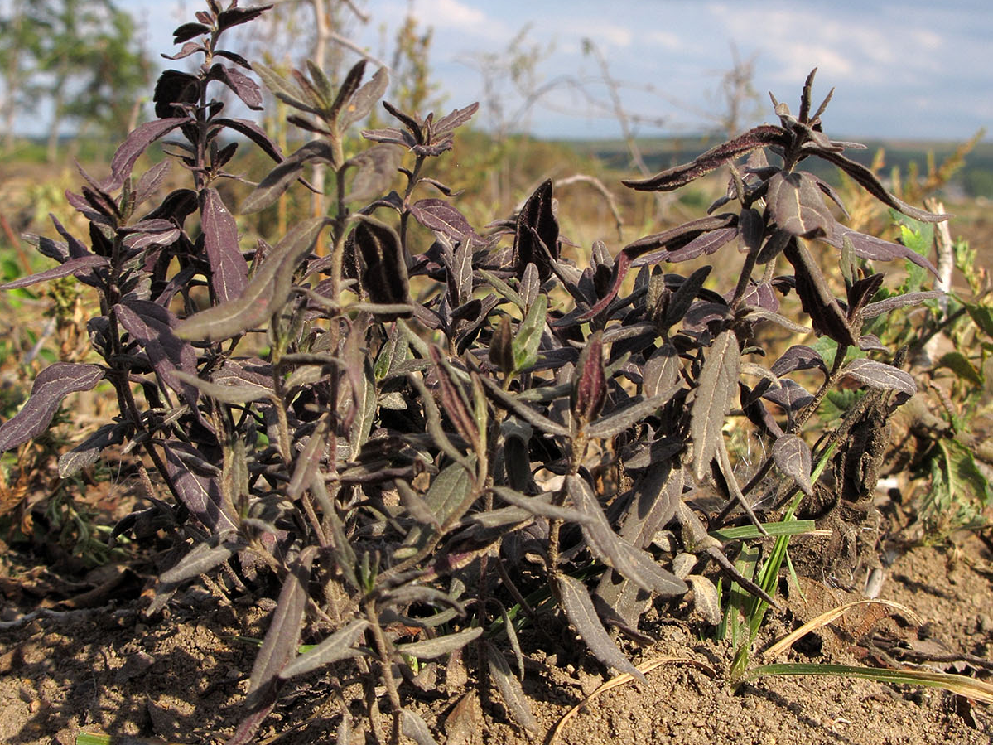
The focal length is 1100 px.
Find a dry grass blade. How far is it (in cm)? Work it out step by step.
Pixel: (828, 619)
Opposite edges: (764, 649), (907, 606)
Size in pixels = sqrt((907 - 764)^2 + (649 - 606)^2) = 149 px
Real size: about 5.2 cm
Distance from the camera = focal length * real size / size in pixels = 1100 * 5.2 / 149 = 38.4 cm
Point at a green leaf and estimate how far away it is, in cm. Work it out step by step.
Pixel: (256, 290)
Opposite edges: (186, 340), (329, 221)
Size in pixels = sqrt((329 - 186)^2 + (340 - 221)^2) = 186 px
Real size: about 4.4 cm
Distance from the camera = focal length * real size / size in pixels = 1100 * 4.4 / 186 = 26.0 cm
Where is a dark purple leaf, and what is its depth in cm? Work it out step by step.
Pixel: (711, 160)
Opposite edges: (629, 187), (784, 131)
Size in pixels = sqrt((784 - 629)^2 + (187 - 131)^2) = 165 px
Real size: about 4.4 cm
Distance from the camera = focal length * real size / size in pixels = 1100 * 4.4 / 165 = 29.3 cm
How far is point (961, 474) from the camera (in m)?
0.450
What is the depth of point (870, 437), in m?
0.385
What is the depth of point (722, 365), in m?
0.301
